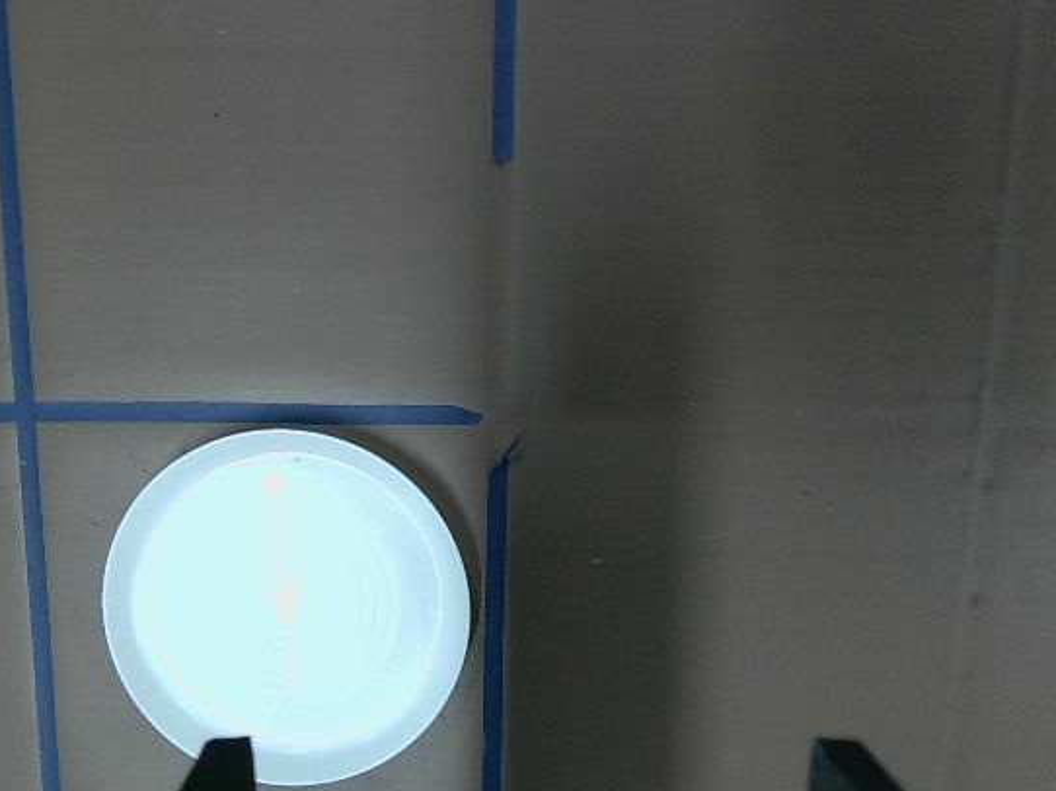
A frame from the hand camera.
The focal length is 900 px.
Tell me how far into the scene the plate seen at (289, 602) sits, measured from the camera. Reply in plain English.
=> In this image, the depth of the plate seen at (289, 602) is roughly 459 mm.
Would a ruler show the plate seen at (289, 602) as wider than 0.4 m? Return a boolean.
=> false
